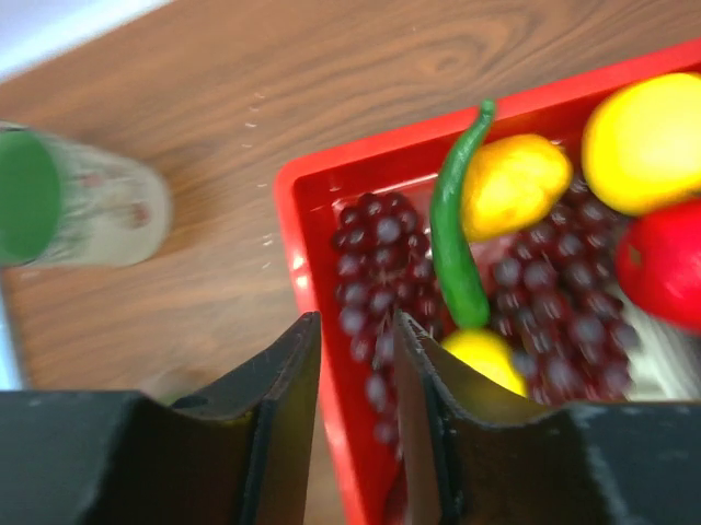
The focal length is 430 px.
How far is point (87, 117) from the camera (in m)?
0.422
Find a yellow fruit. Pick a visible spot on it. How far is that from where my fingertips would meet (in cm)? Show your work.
Where the fingertips would meet: pixel (355, 321), depth: about 14.9 cm
Yellow fruit: pixel (641, 141), depth: about 23.3 cm
Forward = object depth - fingertip depth = 23.3 - 14.9 = 8.4 cm
Right of the fingertips: about 15.6 cm
Down from the fingertips: about -8.8 cm
Total distance = sqrt(forward^2 + right^2 + down^2) = sqrt(8.4^2 + 15.6^2 + (-8.8)^2) = 19.8 cm
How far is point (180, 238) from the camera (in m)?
0.400
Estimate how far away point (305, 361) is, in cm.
10.3
